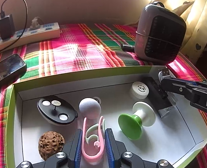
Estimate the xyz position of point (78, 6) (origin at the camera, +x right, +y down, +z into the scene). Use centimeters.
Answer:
(-8.8, -30.8, 38.4)

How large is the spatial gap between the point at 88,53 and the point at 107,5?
0.330m

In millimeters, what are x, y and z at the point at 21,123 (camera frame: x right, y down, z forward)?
(-100, 45, 113)

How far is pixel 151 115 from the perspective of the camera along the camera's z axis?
122 millimetres

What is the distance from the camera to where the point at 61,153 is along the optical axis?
0.070 metres

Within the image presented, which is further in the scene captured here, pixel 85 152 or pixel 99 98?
pixel 99 98

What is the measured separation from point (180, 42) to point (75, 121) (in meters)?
0.272

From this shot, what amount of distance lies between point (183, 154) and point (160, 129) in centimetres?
5.6

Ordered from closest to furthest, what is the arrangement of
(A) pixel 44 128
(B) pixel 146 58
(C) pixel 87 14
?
(A) pixel 44 128 < (B) pixel 146 58 < (C) pixel 87 14

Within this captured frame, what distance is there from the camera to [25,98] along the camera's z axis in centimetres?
13.4

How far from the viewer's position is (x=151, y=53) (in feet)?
0.782

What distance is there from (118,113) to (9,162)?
13.5cm

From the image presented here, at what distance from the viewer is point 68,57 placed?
0.720 feet

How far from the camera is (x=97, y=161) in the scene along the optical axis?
0.335 ft

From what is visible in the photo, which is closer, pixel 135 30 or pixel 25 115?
pixel 25 115

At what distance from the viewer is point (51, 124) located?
0.399 feet

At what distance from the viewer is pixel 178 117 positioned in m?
0.162

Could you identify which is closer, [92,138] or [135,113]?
[92,138]

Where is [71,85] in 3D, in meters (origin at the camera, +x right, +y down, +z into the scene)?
(-0.041, 0.001, 0.148)

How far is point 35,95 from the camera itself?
0.137m

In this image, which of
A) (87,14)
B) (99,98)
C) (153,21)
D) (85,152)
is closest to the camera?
(85,152)

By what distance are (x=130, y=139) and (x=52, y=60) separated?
188mm

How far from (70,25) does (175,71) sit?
1.177ft
